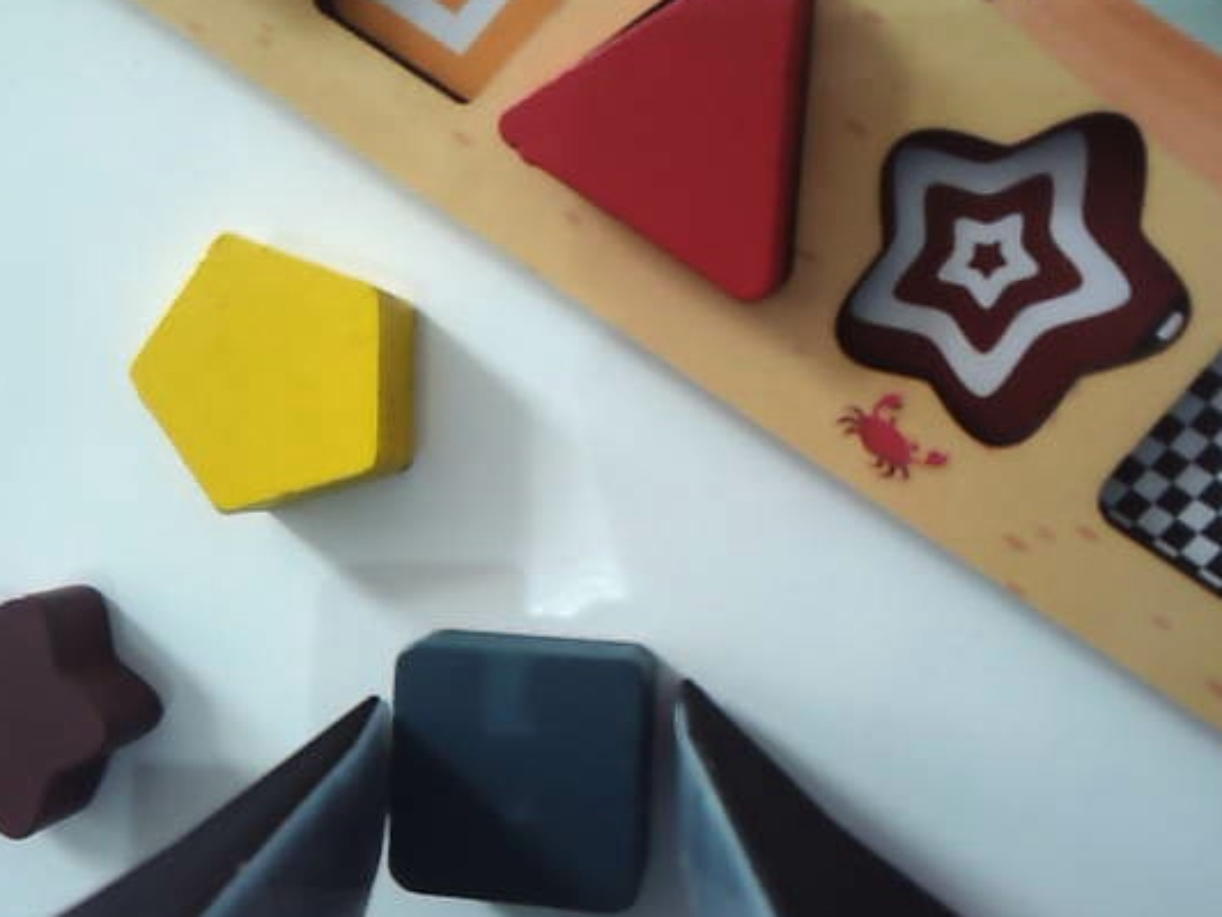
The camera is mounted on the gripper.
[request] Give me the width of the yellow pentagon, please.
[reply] 3.5cm.
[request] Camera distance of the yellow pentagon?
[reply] 13.0cm.
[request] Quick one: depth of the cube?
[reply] 11.6cm.
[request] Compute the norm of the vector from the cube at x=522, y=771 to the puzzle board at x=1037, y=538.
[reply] 6.3cm.
